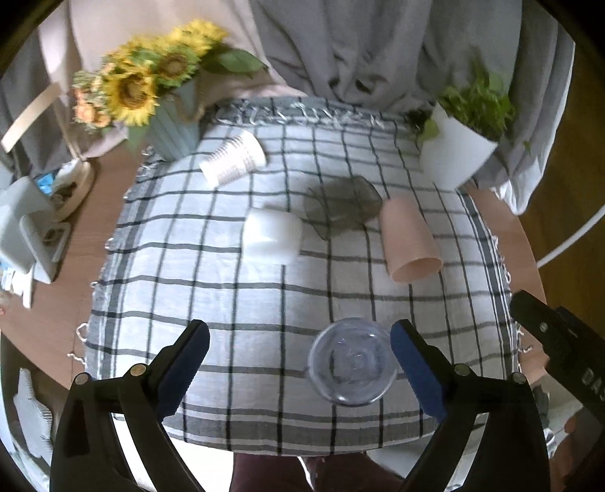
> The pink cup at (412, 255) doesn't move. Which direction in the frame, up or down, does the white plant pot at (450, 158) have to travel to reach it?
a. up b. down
b
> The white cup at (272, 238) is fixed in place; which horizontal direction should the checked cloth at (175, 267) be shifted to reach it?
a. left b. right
b
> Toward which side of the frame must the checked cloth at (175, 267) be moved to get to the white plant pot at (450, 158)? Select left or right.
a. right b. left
a
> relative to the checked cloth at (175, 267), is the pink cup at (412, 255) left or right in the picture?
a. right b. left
a
